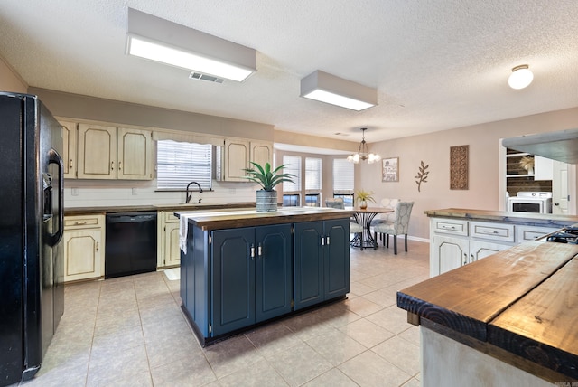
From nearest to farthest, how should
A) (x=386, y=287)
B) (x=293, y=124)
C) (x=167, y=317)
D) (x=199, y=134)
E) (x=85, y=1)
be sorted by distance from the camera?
(x=85, y=1)
(x=167, y=317)
(x=386, y=287)
(x=199, y=134)
(x=293, y=124)

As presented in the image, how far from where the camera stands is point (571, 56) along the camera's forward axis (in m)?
2.56

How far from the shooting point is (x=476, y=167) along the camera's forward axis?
17.3 ft

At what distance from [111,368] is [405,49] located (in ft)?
11.3

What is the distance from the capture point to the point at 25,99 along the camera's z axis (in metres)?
1.63

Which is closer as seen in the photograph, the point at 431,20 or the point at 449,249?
the point at 431,20

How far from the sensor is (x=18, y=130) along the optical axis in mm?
1616

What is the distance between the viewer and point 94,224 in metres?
3.35

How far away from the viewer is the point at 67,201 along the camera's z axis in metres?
3.63

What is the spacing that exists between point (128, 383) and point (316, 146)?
5.61 metres

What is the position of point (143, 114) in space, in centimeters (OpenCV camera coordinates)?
(-223, -121, 407)

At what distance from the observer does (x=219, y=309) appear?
2012 millimetres

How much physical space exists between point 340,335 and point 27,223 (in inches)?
91.2

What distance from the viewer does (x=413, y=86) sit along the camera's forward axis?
3.34 metres

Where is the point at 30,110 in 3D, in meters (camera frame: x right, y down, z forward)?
(-1.60, -0.51, 1.64)

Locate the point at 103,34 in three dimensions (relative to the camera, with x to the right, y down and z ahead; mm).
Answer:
(-1560, -1332, 2240)

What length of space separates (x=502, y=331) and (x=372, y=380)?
1492 mm

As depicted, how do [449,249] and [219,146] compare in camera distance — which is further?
[219,146]

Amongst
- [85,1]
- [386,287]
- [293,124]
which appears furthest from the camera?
[293,124]

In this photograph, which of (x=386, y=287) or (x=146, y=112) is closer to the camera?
(x=386, y=287)

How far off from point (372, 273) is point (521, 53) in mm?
2916

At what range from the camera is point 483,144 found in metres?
5.16

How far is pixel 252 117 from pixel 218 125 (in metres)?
0.63
